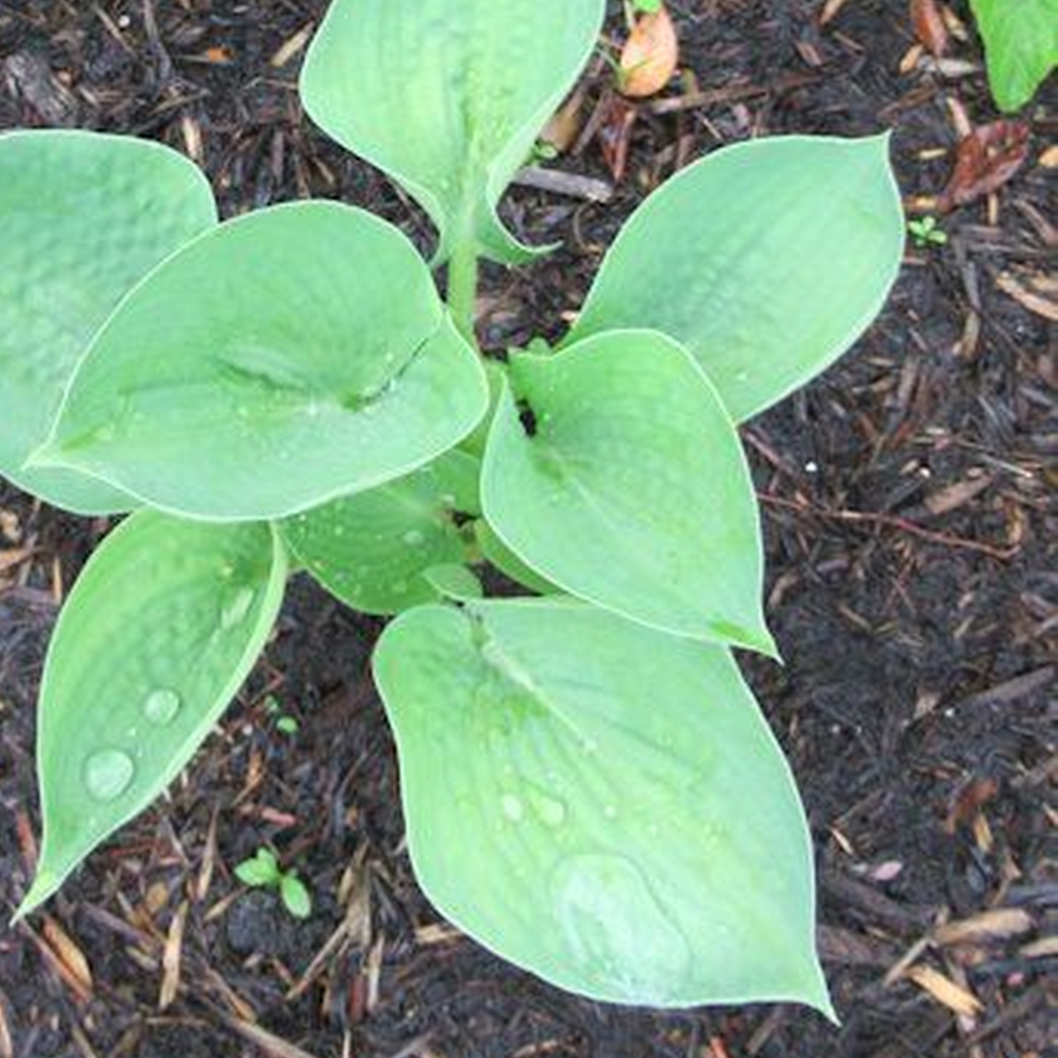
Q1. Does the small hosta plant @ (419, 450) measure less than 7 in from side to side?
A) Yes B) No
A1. B

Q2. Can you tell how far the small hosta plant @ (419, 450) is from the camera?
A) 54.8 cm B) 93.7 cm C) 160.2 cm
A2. B

